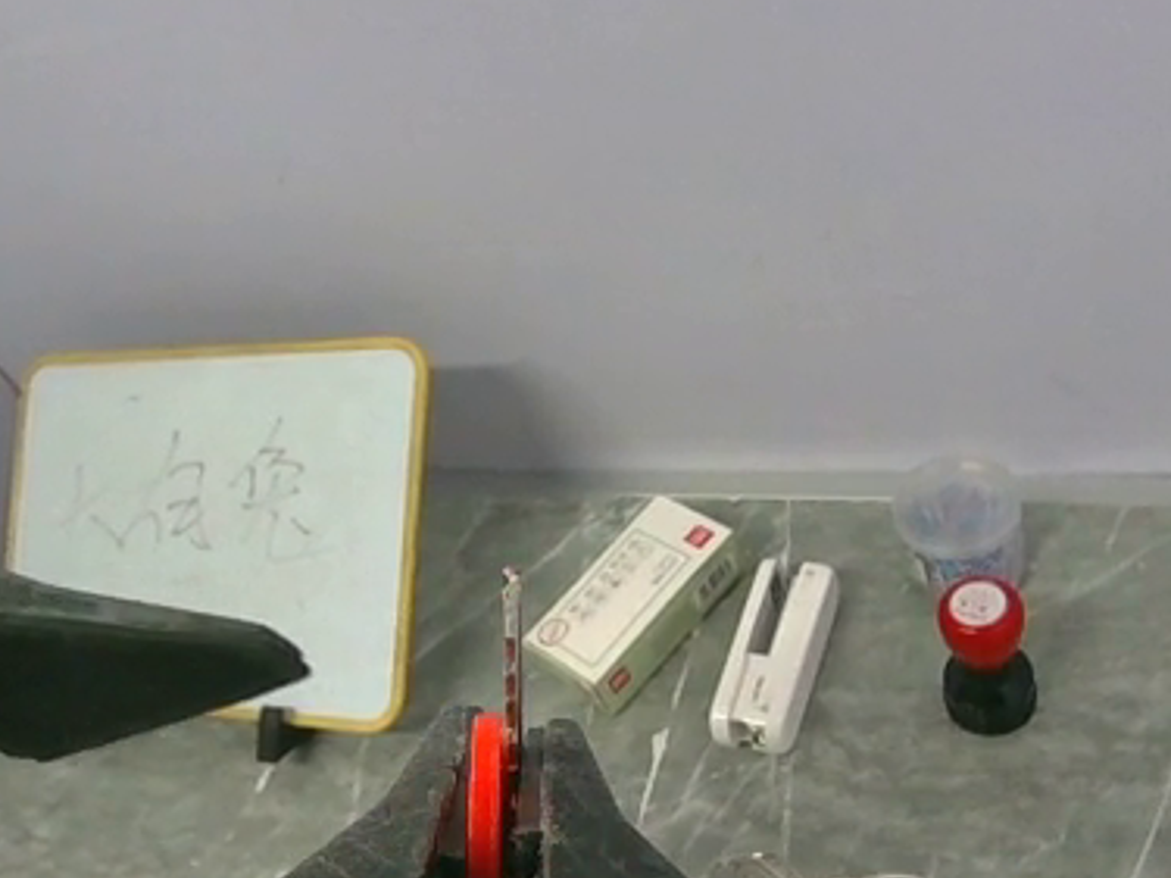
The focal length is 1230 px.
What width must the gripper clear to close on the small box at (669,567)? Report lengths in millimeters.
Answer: approximately 60 mm
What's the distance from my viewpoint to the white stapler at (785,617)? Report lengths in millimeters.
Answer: approximately 605 mm
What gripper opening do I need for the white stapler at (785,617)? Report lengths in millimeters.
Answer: approximately 41 mm
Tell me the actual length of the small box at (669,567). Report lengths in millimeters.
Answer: approximately 116 mm
